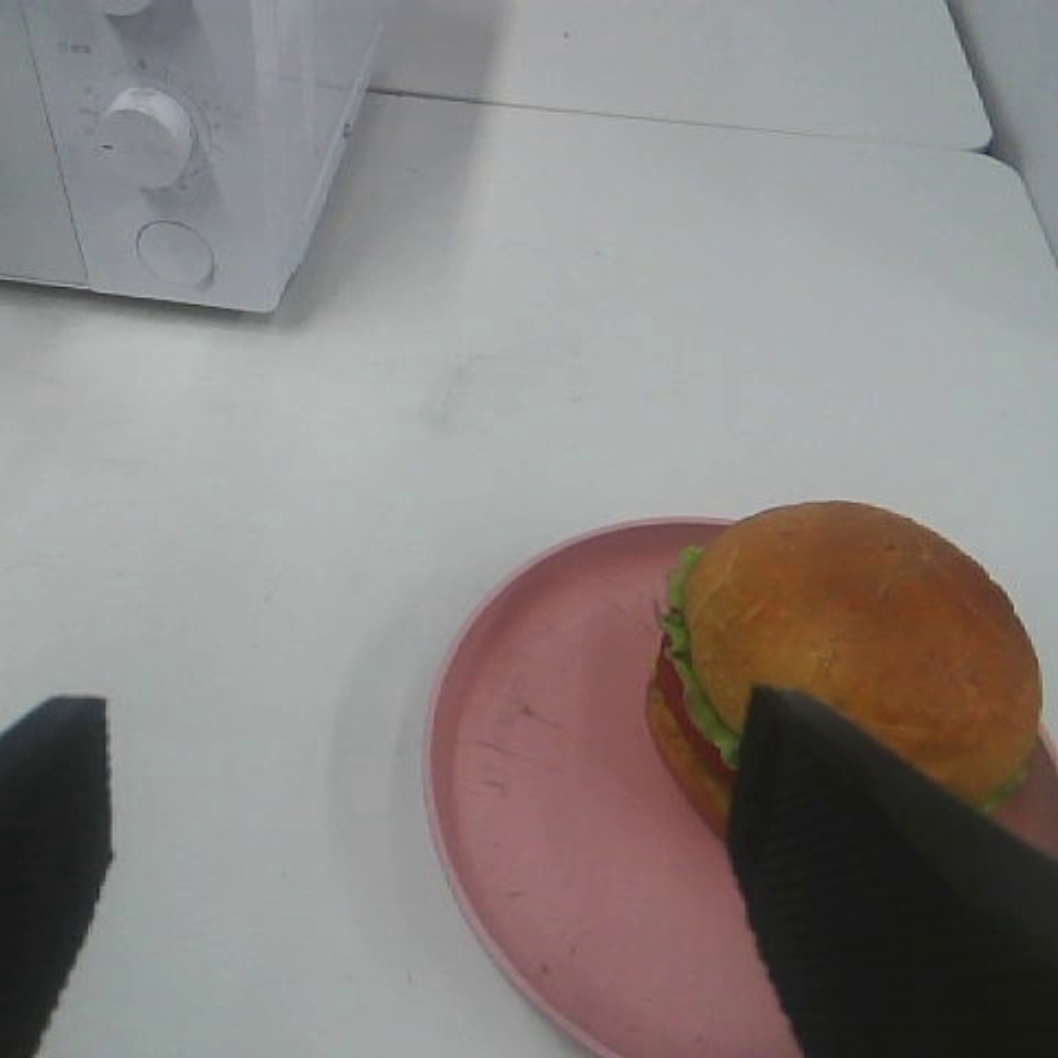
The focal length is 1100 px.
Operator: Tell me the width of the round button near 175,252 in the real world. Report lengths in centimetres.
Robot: around 3.6cm
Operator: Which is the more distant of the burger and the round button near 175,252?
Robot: the round button
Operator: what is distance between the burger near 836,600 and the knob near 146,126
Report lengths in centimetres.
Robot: around 31.7cm
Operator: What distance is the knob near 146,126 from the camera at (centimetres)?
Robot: around 44.5cm
